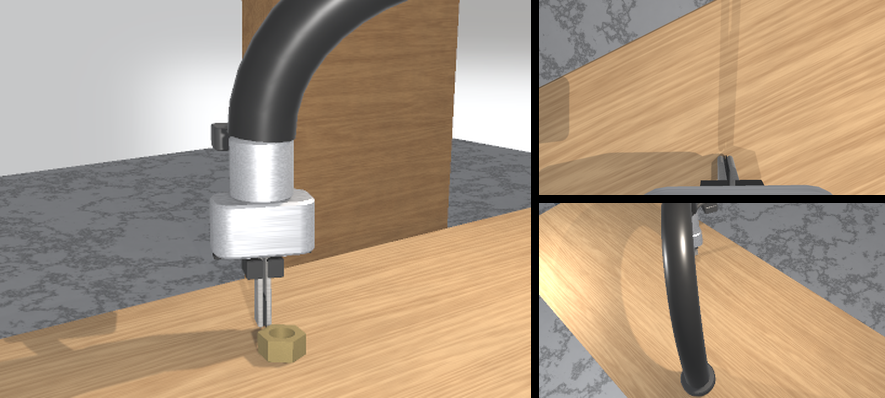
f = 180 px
Tell me how far into the scene point 834,170 sits, measured from the camera. (in cm) No need to be exact. Spell it out.

Seventeen centimetres

Determine whether point 580,70 is positioned at a distance of less than 9.6 centimetres from the camera. Answer yes or no.

No

How far away does point 635,148 sit from the point where this was shot? (in cm) No need to be exact. Spell it out.

Seventeen centimetres

Depth estimate for point 852,182, please. (in cm) No need to be exact. Spell it out.

Seventeen centimetres

Point 596,110 — depth? (in cm) No need to be exact. Spell it out.

Seventeen centimetres

Along the viewing direction, how far away is point 740,174? (in cm) No need to be exact. Spell it out.

Seventeen centimetres

How far off is point 656,170 from whoever took this picture? (in cm) No need to be exact. Spell it out.

Seventeen centimetres

